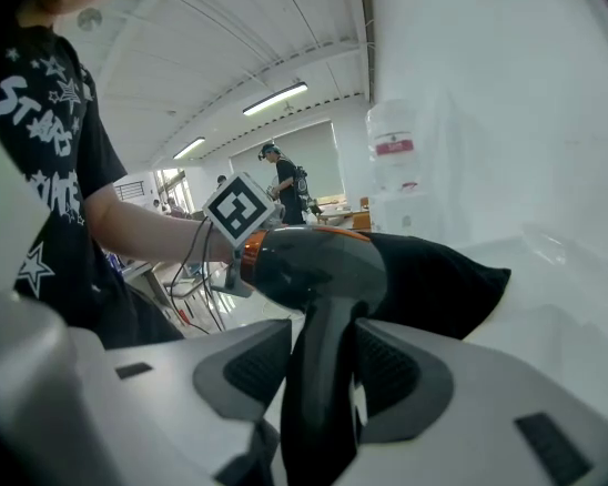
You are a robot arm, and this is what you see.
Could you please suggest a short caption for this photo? Gripper view in a bright white room
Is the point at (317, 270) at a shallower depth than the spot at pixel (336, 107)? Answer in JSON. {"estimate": true}
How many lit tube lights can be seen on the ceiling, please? Two lights
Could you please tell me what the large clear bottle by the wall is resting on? The bottle is resting on a white stand.
